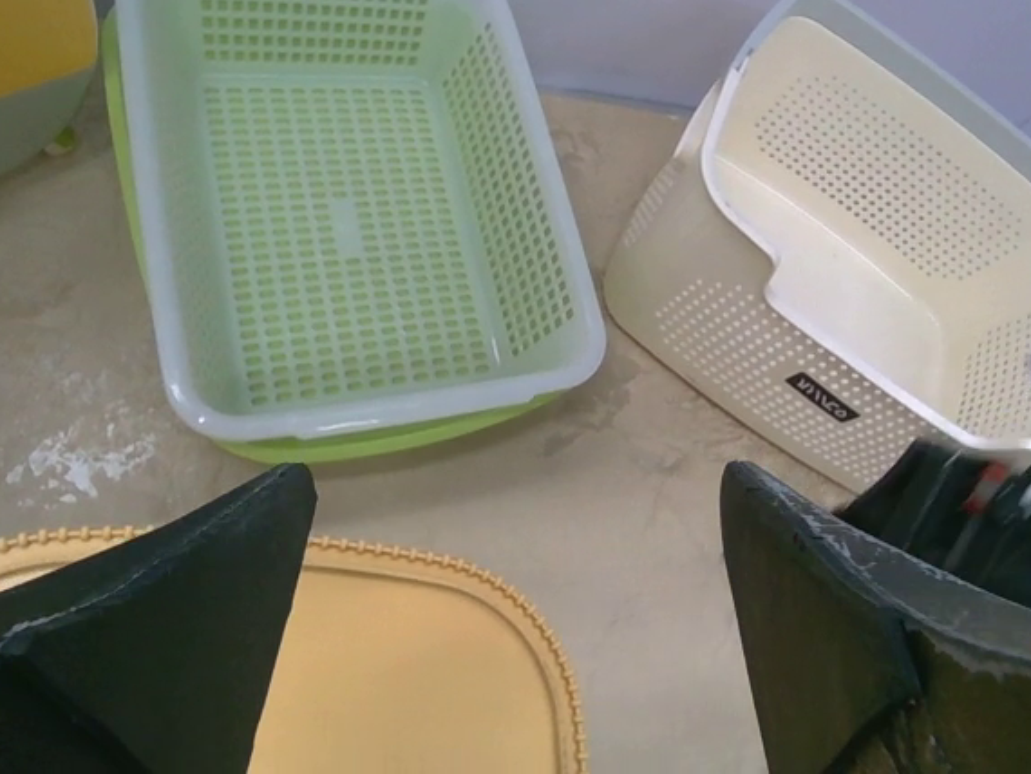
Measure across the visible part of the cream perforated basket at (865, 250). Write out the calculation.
Actual size ≈ 32.1 cm
Opposite edges: (764, 434), (994, 114)
Size in pixels = √((994 − 764)² + (434 − 114)²) = 394 px
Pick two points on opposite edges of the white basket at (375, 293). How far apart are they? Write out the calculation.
Actual size ≈ 26.8 cm
Opposite edges: (138, 200), (549, 135)
Size in pixels = √((549 − 138)² + (200 − 135)²) = 416 px
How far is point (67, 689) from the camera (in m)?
0.066
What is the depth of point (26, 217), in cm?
51.1
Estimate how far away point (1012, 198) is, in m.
0.661
